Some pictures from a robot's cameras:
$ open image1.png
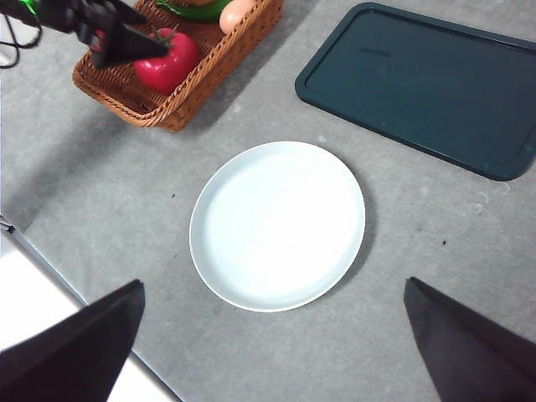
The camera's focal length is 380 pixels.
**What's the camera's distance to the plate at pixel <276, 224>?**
Approx. 15.6 in

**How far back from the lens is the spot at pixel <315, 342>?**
Approx. 13.4 in

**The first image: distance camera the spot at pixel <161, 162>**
Approx. 19.0 in

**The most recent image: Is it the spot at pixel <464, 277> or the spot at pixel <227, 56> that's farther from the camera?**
The spot at pixel <227, 56>

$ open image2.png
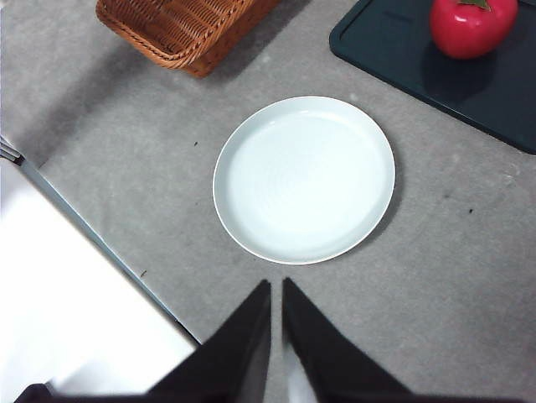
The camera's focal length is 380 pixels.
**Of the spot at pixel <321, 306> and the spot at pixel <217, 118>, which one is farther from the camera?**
The spot at pixel <217, 118>

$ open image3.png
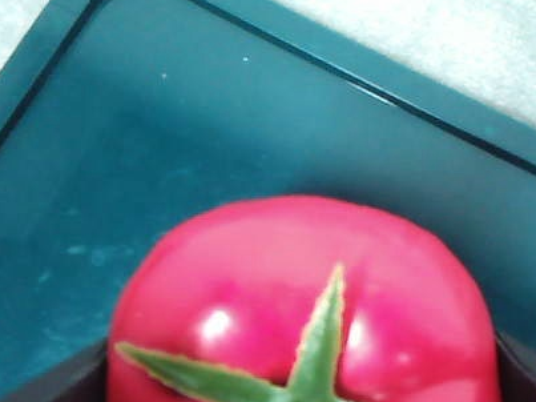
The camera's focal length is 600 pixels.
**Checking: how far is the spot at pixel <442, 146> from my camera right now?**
Approx. 6.6 in

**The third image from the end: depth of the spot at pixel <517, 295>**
Approx. 12.3 in

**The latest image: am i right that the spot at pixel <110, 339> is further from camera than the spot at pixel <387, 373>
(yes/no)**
Yes

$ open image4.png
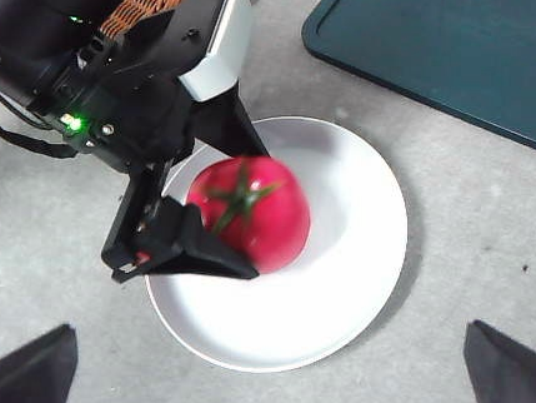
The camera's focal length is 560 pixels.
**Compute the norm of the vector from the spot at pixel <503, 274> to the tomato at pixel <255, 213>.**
Approx. 6.2 in

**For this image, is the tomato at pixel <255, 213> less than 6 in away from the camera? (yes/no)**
No

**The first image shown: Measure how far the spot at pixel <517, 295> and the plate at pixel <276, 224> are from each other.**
Approx. 8.7 in

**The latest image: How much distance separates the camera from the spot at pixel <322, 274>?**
Approx. 14.8 in

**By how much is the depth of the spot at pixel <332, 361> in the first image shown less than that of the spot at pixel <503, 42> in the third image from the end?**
2.6 in

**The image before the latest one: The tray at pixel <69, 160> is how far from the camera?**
Approx. 7.2 in

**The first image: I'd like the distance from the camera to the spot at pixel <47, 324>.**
Approx. 16.8 in

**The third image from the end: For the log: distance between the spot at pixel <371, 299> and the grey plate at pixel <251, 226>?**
Approx. 5.3 in

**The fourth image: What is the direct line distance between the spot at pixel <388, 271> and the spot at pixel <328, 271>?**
Approx. 1.6 in

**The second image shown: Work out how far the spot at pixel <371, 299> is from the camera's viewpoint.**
Approx. 13.4 in

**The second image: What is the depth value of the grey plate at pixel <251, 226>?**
Approx. 15.2 in

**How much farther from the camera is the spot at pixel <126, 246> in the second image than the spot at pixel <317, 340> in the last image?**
2.6 in

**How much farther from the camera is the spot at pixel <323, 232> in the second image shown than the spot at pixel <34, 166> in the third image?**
7.3 in

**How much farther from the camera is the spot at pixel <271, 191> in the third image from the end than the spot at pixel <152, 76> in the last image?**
5.3 in

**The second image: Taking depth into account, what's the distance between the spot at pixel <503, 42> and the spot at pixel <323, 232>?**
Approx. 10.8 in

